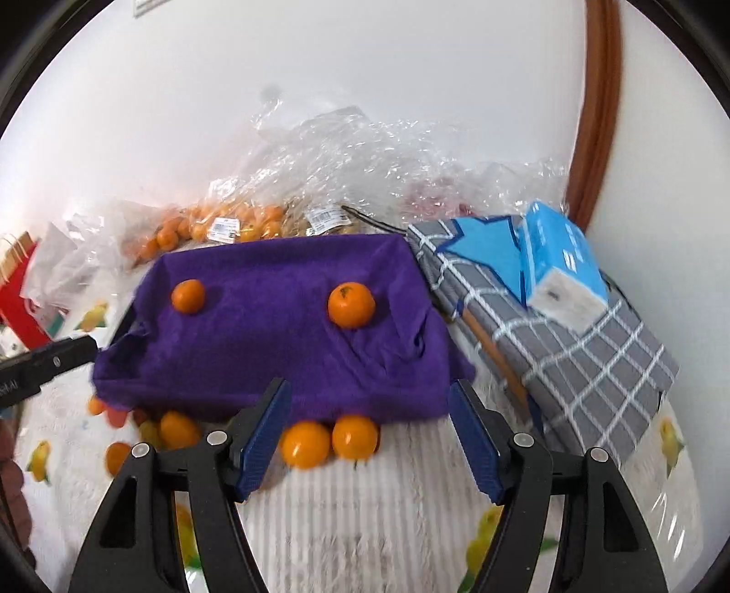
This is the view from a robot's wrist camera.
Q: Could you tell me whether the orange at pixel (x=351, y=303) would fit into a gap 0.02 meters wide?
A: no
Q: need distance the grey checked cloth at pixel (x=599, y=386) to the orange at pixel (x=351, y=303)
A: 0.252 meters
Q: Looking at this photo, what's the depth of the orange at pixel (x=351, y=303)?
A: 0.242 meters
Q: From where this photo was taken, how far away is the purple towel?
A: 0.263 meters
